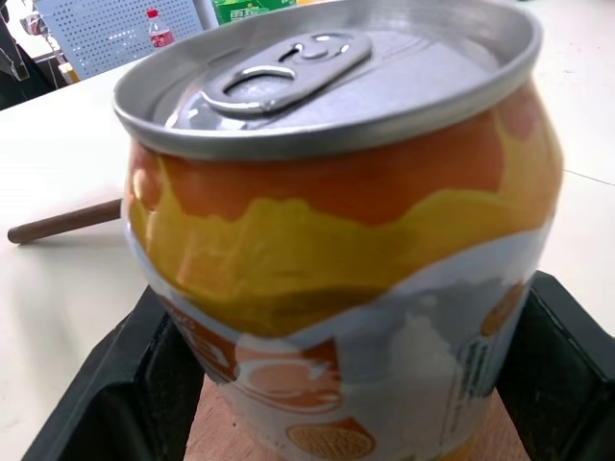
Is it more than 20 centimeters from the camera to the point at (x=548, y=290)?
no
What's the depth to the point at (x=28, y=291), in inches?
8.8 inches
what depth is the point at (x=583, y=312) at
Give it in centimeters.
6.3 centimeters
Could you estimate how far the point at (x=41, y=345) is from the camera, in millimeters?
189 millimeters
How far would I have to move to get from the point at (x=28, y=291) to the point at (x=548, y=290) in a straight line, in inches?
10.3 inches
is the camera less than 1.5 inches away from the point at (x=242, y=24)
no
